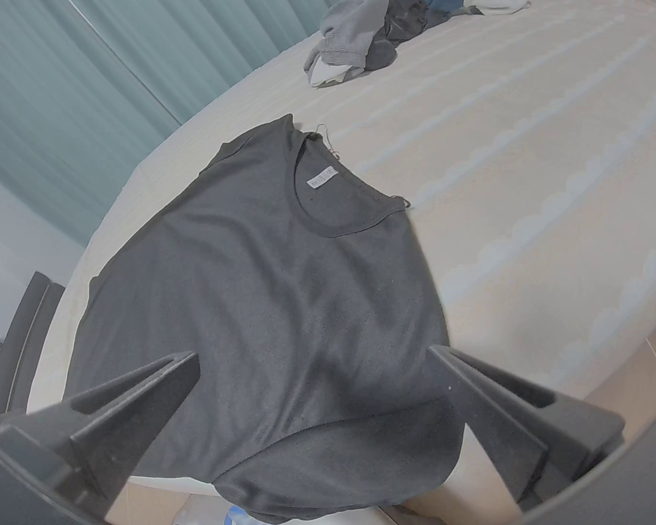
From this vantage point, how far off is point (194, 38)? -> Roughly 93.3 cm from the viewpoint.
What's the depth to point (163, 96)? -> Its depth is about 111.9 cm.
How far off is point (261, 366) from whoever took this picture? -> 17.3 cm.
